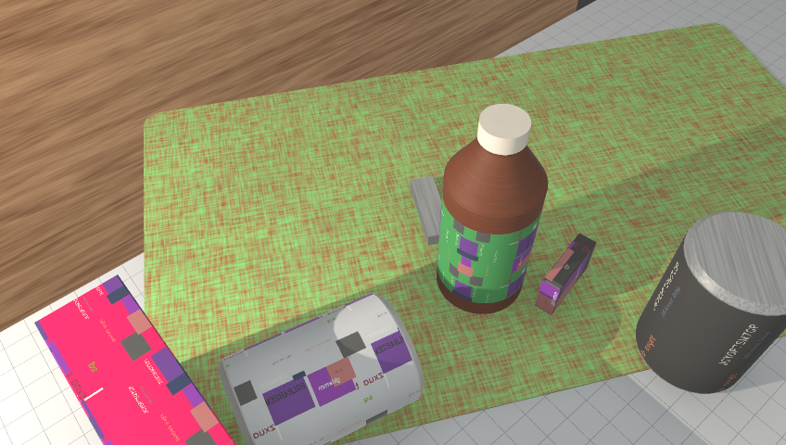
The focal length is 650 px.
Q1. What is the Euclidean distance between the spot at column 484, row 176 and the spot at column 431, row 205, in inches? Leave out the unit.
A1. 5.8

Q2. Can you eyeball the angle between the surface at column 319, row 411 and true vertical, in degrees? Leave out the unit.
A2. 39

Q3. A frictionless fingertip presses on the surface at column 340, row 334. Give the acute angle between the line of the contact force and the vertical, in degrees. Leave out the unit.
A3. 6

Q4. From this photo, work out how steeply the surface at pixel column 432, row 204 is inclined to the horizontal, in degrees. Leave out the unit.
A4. 0

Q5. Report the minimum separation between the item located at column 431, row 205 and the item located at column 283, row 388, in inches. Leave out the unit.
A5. 3.5

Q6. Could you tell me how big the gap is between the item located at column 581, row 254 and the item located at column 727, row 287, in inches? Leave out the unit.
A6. 2.0

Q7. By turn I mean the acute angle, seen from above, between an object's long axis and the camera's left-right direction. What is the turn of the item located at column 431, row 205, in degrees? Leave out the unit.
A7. 78

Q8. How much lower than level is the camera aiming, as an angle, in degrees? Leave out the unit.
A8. 51

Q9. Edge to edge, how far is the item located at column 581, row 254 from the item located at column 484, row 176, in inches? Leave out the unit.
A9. 0.5

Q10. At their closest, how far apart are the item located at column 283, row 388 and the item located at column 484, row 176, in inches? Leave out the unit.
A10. 2.3

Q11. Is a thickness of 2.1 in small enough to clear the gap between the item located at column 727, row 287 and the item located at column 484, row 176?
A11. Yes.

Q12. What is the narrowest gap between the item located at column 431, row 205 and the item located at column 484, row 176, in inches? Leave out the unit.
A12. 0.3

